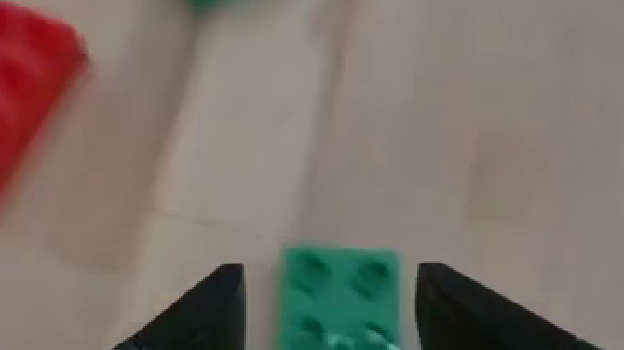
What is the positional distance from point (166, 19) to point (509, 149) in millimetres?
115

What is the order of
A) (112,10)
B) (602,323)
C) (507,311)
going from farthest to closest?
(112,10)
(602,323)
(507,311)

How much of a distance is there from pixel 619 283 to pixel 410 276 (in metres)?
0.06

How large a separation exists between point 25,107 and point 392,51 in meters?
0.11

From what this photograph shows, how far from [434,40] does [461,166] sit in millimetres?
46

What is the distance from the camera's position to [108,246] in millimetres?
162

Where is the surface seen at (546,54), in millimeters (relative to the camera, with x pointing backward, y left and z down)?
(-205, -77, -39)

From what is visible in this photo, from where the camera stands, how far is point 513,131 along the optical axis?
0.19m

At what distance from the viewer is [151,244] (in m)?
0.16

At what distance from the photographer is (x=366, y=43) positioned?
0.20 m

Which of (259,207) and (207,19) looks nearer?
(259,207)

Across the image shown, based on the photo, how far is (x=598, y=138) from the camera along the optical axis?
0.19 metres

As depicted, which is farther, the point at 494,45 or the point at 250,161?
the point at 494,45

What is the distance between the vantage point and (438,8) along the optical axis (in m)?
0.21

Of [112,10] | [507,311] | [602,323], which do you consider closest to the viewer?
[507,311]

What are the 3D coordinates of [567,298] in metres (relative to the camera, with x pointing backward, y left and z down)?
(-0.171, -0.070, 0.034)

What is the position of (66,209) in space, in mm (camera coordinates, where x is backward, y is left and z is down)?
(-165, 69, 10)

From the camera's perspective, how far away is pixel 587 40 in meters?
0.21

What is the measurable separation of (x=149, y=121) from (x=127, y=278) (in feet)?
0.16

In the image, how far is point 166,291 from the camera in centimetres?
15.9

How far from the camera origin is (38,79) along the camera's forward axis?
16.2cm

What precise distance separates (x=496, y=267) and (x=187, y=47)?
114mm
